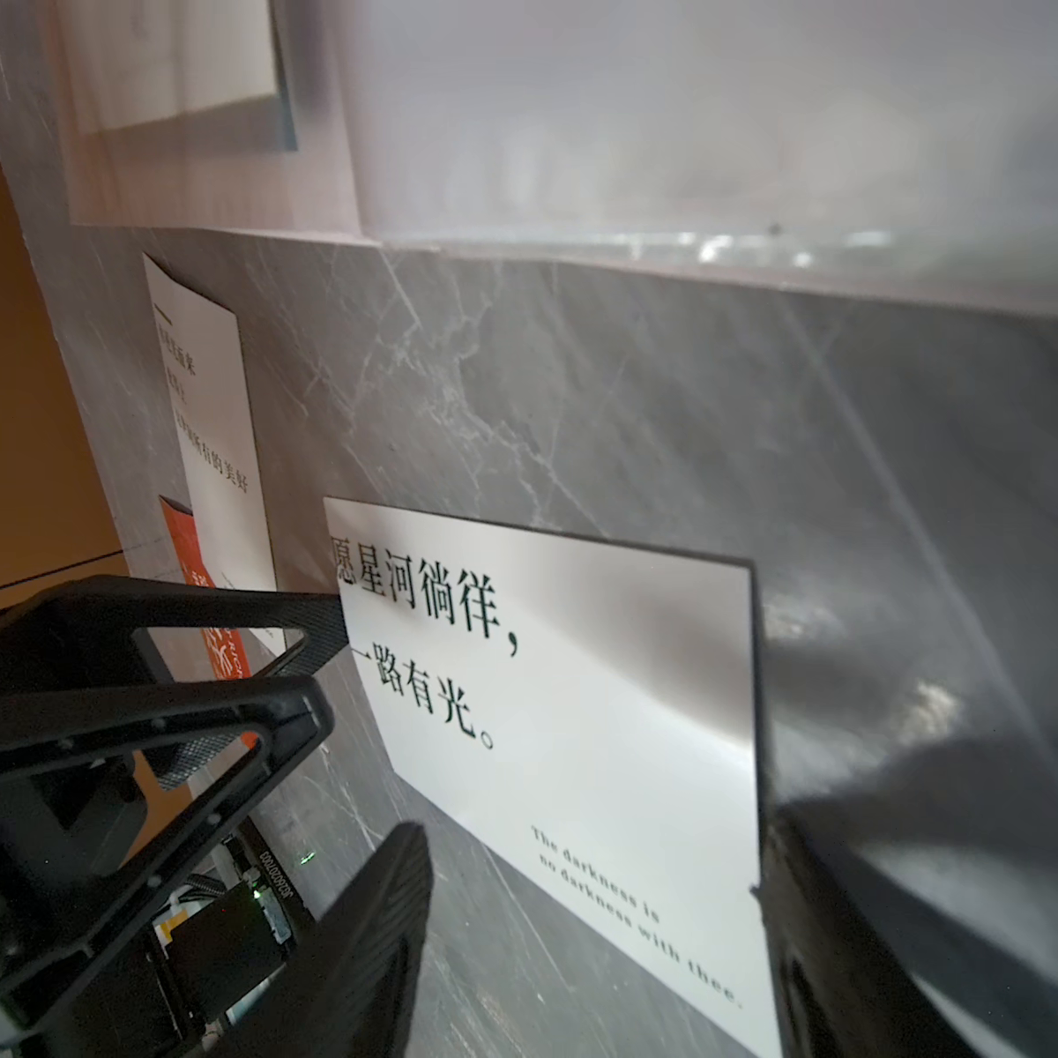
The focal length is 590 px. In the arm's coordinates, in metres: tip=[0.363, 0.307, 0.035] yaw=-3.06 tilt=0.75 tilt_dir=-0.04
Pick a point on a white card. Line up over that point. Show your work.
White card: pixel (593, 762)
Going straight down, the gripper lands at: (672, 777)
Error right in the image ~ -0.020 m
Error up in the image ~ -0.009 m (as if seen from straight overhead; perspective puts the point's pixel above the landing spot)
Image right, in the arm's axes = (cos(yaw), sin(yaw)) = (cos(-3.06), sin(-3.06)) = (-0.997, -0.082)
Image up, in the arm's axes = (-sin(yaw), cos(yaw)) = (0.082, -0.997)
Move = error right * image right + error up * image up = -0.020 * (-0.997, -0.082) + (-0.009) * (0.082, -0.997) = (0.019, 0.011) m
New position = tip + move = (0.363, 0.307) + (0.019, 0.011) = (0.382, 0.318) m
Length of the move = sqrt(0.019**2 + 0.011**2) = 0.022 m
Already lined up (within 0.02 m)? 0.022 >= 0.02, so no
